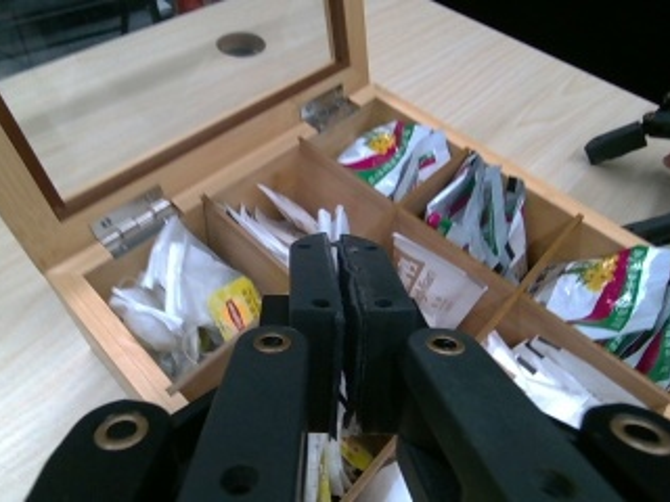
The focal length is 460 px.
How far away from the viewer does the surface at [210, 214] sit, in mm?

226 mm

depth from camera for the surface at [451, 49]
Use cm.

49.2 cm

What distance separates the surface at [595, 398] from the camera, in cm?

20.9 cm

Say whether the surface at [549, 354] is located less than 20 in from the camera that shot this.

yes

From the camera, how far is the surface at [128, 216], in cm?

20.9 cm

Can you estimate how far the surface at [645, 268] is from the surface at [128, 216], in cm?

24.8 cm

